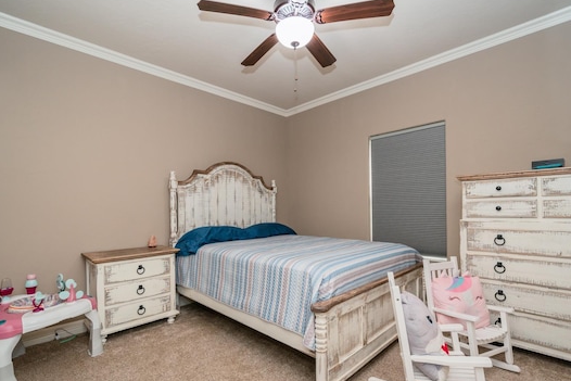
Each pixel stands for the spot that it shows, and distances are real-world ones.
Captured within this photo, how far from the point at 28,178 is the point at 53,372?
5.36 feet

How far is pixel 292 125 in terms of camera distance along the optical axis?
16.2ft

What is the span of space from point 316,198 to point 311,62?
76.3 inches

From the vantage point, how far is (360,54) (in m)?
3.24

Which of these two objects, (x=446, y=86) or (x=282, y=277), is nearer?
(x=282, y=277)

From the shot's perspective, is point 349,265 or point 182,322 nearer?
point 349,265

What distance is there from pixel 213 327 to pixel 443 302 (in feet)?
6.93

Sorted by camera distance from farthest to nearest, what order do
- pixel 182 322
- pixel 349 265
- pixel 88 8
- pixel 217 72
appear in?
pixel 217 72 → pixel 182 322 → pixel 88 8 → pixel 349 265

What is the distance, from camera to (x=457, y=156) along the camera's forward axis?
124 inches

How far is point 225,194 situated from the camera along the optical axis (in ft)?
13.0

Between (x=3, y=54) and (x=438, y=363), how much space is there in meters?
3.88

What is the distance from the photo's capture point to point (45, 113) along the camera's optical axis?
8.94 feet

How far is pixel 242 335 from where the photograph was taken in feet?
8.80

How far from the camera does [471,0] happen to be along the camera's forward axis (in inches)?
95.3

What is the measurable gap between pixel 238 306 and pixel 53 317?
1293 mm

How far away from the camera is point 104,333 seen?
2.47 meters

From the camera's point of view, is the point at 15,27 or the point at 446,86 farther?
the point at 446,86

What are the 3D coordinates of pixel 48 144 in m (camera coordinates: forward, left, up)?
(2.72, 2.18, 0.41)

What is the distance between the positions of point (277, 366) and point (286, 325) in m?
0.46

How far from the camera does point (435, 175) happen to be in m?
3.34

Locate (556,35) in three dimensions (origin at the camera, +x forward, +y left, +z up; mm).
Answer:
(2635, -2348, 1334)

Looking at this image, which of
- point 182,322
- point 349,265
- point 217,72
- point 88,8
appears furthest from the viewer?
point 217,72

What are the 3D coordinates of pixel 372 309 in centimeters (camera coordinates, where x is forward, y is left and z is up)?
(214, -65, -90)
